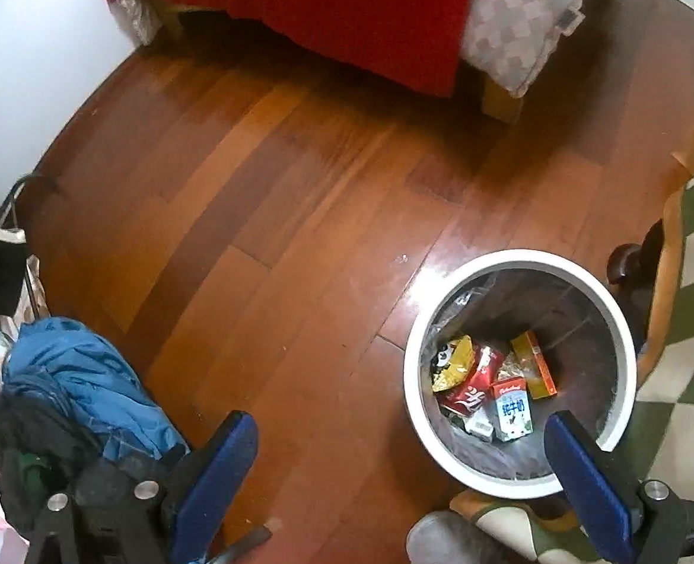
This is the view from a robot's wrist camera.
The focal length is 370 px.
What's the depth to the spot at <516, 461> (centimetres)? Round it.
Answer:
35 cm
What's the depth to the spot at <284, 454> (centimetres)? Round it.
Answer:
58 cm
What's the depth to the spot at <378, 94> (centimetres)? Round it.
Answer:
82 cm
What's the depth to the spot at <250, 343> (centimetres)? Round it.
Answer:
66 cm
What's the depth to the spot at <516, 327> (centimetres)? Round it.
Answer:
47 cm
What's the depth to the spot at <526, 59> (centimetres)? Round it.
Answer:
47 cm
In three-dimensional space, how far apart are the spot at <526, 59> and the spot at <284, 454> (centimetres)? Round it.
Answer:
80 cm
